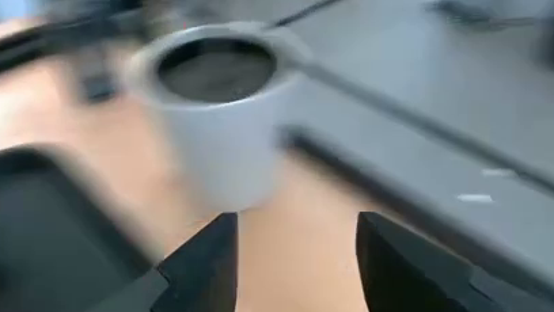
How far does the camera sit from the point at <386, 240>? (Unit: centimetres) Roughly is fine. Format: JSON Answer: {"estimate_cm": 9}
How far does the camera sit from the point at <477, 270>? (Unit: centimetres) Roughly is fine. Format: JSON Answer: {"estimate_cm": 8}
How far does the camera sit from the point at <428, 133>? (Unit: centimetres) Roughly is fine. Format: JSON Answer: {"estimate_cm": 178}
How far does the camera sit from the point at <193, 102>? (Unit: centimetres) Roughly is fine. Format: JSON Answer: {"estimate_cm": 34}
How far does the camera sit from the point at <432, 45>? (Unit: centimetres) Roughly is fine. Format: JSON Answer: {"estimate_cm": 229}
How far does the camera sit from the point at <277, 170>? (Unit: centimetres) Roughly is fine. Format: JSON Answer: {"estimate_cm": 41}
